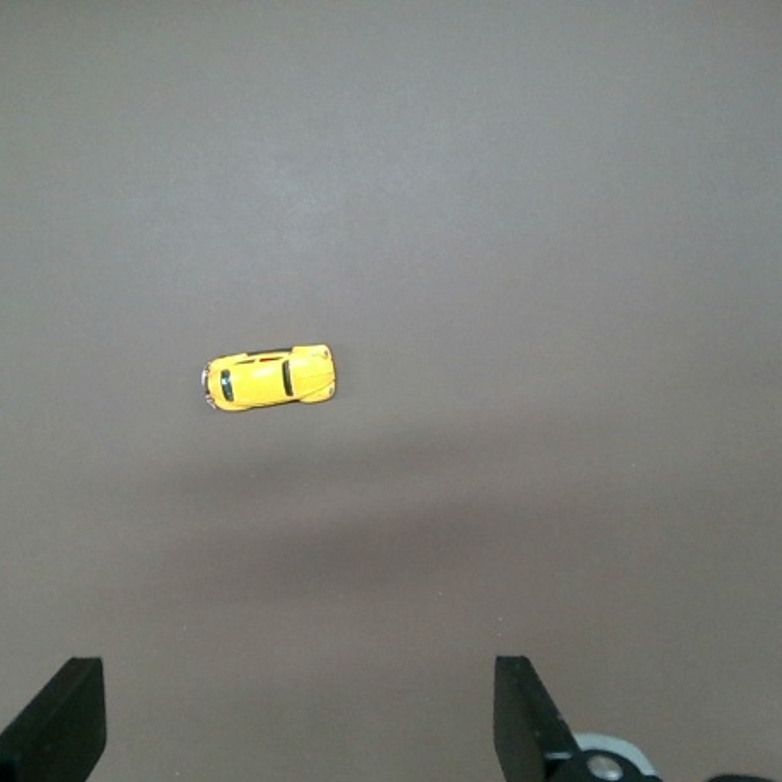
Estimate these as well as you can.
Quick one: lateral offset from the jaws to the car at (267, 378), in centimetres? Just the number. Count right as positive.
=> -5.2
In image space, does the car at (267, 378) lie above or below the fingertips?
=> above
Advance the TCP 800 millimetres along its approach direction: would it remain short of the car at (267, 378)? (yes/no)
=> no
